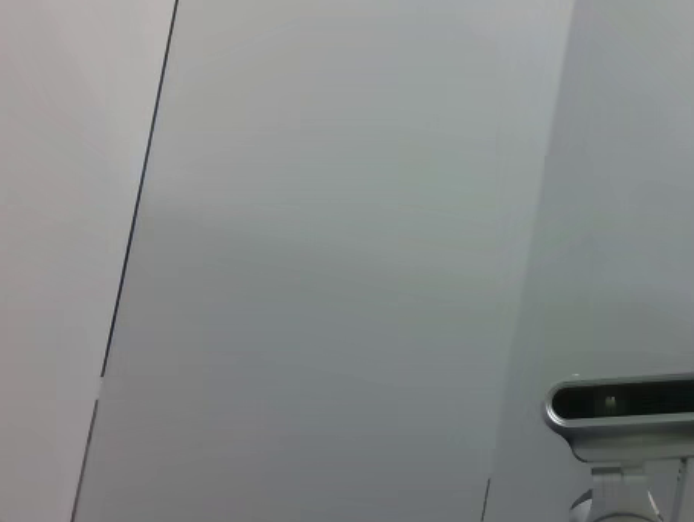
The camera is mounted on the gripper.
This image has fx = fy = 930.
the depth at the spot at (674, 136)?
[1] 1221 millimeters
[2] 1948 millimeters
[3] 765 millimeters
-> [1] 1221 millimeters
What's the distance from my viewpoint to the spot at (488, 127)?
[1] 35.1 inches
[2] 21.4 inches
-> [1] 35.1 inches
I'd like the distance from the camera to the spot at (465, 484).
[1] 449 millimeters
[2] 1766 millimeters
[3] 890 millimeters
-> [3] 890 millimeters
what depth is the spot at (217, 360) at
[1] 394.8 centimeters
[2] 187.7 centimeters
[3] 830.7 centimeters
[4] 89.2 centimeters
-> [4] 89.2 centimeters
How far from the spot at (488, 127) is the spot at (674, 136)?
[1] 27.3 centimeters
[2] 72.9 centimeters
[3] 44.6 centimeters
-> [3] 44.6 centimeters
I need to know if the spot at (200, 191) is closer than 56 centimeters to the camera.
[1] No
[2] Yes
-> [1] No
